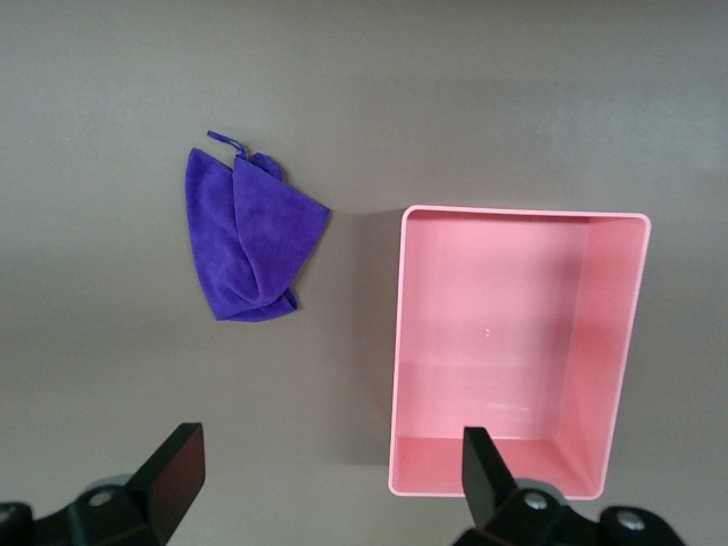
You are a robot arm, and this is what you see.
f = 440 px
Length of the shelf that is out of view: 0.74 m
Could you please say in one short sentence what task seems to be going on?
The robot seems to be getting ready to put a cloth into a container.
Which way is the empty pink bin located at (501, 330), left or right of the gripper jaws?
From what I can see, right.
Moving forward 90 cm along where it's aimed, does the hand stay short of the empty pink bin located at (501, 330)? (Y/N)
N
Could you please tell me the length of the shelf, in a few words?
0.74 m
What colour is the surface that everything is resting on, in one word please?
Grey
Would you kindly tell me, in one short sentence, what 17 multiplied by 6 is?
17 multiplied by 6 is 102.
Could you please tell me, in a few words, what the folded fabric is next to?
An empty plastic bin
